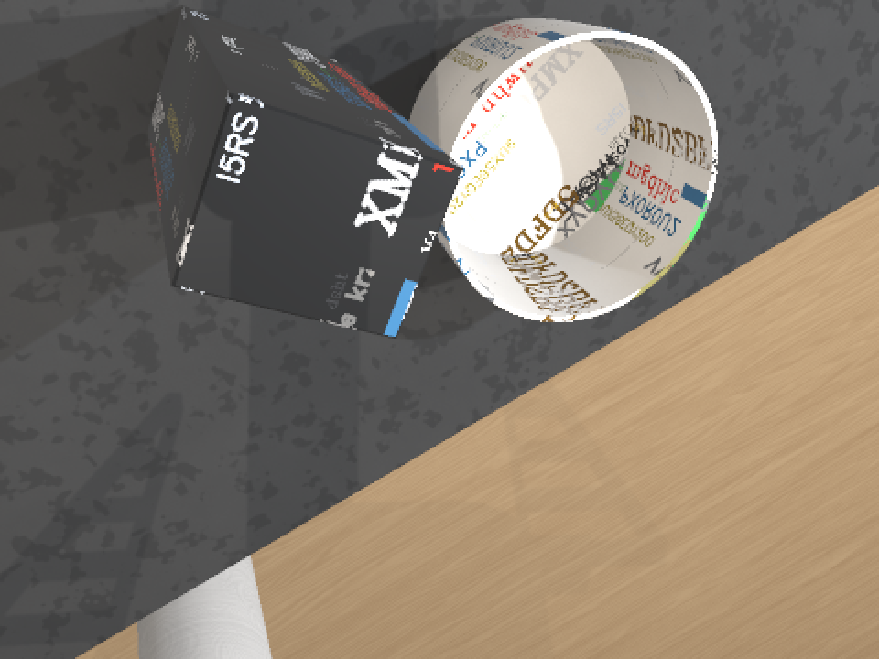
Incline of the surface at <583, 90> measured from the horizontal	0 degrees
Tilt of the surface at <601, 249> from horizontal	86 degrees
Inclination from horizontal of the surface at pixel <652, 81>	86 degrees
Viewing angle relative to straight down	31 degrees
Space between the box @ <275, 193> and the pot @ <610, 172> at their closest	33 millimetres
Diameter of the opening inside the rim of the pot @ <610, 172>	104 millimetres
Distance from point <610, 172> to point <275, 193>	228 millimetres
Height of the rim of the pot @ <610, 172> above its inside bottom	58 millimetres
